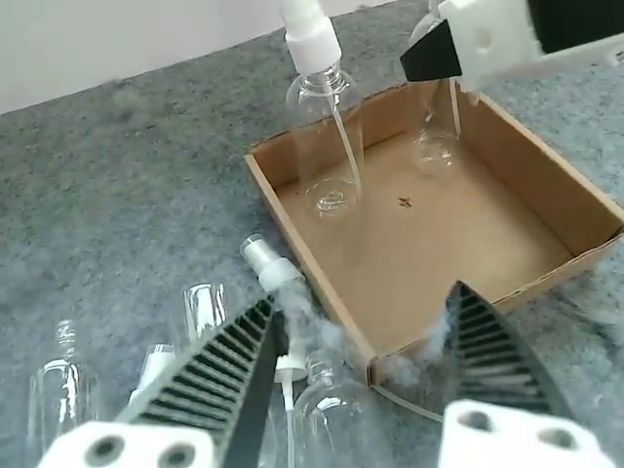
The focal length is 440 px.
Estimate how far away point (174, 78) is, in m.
0.40
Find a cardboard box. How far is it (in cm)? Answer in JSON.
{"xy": [514, 223], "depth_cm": 27.3}
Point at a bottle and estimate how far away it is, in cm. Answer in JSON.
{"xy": [324, 97], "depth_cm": 22.0}
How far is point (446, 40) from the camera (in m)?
0.19
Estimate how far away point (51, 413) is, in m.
0.24
